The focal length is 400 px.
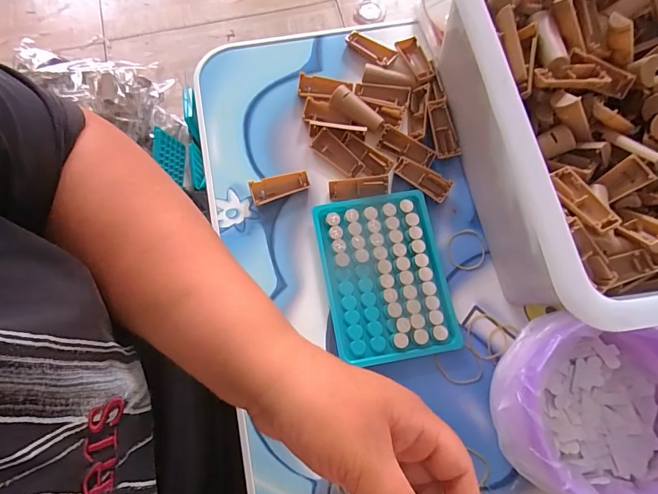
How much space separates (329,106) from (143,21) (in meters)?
0.931

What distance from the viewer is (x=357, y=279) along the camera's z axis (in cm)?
32.3

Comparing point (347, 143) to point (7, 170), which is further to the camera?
point (347, 143)

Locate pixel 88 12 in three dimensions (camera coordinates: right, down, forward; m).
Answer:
(-0.610, -0.595, 1.016)

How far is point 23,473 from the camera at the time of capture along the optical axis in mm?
163

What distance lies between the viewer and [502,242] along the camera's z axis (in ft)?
1.032

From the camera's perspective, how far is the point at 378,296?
1.046 feet

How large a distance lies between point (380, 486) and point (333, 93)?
302 millimetres

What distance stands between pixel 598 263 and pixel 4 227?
335 mm

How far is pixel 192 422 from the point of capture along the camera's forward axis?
341mm

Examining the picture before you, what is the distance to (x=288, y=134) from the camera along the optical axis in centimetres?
35.7

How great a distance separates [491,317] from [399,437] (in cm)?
15.9

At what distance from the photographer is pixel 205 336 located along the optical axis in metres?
0.209

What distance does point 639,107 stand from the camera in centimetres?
31.5

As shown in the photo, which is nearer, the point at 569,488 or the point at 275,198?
the point at 569,488

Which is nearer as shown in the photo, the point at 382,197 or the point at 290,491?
the point at 290,491

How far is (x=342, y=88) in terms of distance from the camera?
1.164 feet

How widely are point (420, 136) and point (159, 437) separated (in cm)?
34.3

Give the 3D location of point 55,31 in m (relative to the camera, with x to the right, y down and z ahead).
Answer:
(-0.711, -0.559, 1.034)

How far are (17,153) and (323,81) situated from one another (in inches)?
9.67

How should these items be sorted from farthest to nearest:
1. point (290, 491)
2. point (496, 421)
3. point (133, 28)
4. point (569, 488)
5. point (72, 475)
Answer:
point (133, 28), point (290, 491), point (496, 421), point (569, 488), point (72, 475)

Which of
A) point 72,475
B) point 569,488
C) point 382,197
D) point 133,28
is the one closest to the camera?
point 72,475

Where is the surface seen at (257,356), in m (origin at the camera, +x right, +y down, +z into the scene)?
(-0.035, 0.054, 0.198)
